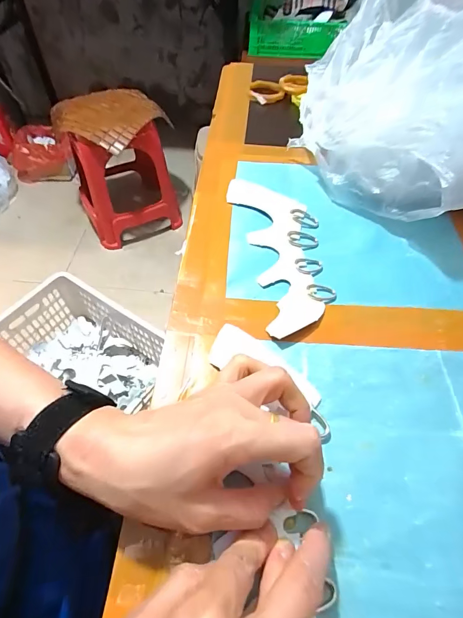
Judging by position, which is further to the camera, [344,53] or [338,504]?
[344,53]

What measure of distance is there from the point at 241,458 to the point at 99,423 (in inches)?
3.60

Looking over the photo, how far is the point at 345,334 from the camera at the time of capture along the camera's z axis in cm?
30.3

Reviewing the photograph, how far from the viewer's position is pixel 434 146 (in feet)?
1.000

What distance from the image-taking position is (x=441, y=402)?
268 mm

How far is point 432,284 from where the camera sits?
0.337 m

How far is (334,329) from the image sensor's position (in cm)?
30.5

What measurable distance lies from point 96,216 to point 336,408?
1.289m

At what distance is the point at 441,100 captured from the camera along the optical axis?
1.000ft

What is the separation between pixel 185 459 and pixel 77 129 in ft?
3.878

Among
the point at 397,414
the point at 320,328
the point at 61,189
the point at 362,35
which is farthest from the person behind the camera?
the point at 61,189

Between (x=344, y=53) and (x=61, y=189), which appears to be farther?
(x=61, y=189)

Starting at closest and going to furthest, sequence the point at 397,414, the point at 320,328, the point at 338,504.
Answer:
the point at 338,504 → the point at 397,414 → the point at 320,328

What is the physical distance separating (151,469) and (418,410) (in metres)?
0.201

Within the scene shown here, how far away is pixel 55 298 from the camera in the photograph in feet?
3.366

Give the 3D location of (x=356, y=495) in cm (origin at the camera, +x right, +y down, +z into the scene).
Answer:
(8.2, 12.3, 22.9)

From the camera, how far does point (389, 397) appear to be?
0.270 m

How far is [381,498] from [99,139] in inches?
45.51

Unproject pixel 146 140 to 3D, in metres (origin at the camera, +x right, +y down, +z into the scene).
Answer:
(-0.285, -0.566, 1.172)

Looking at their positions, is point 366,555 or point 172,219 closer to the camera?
point 366,555

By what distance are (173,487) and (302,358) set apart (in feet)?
0.476

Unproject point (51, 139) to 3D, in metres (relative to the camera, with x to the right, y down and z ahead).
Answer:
(-0.801, -0.756, 1.548)

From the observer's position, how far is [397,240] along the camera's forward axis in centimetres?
37.2
